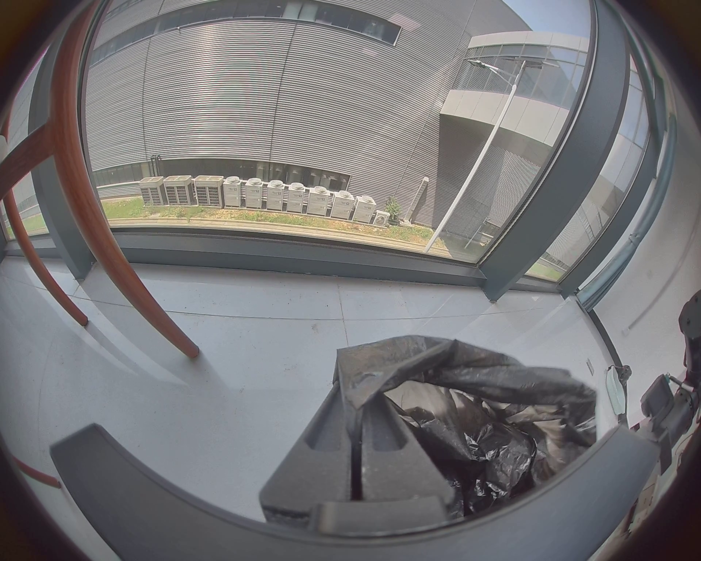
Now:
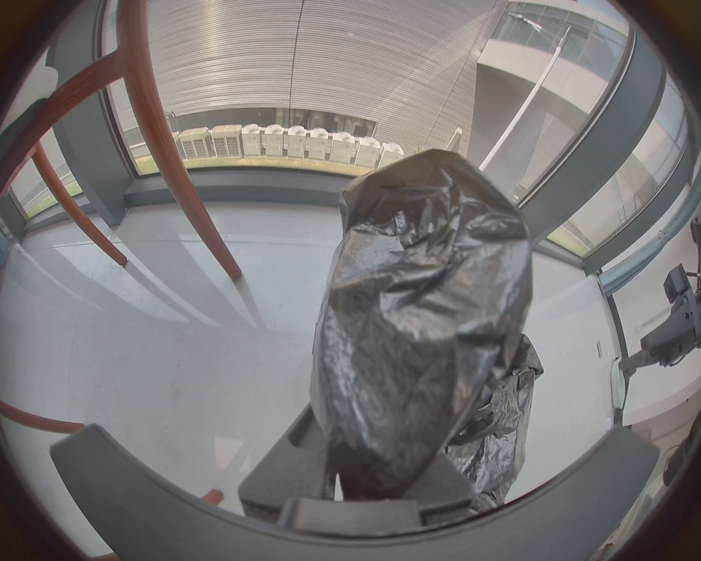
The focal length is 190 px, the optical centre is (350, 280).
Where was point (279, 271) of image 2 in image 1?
[241, 348]
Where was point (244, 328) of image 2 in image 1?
[204, 411]
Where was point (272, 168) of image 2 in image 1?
[241, 233]
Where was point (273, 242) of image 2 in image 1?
[236, 315]
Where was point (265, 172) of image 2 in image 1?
[232, 237]
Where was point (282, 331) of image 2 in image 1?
[244, 416]
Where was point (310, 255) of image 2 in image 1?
[275, 330]
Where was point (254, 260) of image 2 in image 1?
[216, 335]
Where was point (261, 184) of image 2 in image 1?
[226, 251]
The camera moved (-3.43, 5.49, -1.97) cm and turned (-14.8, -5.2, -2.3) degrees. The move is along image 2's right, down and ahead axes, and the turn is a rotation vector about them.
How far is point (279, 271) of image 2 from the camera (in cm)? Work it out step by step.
In image 1: (241, 348)
Lens distortion: too large to triangulate
Depth by eye ≈ 39.1 cm
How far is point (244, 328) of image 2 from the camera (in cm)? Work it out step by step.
In image 1: (204, 411)
Lens distortion: too large to triangulate
Depth by eye ≈ 32.0 cm
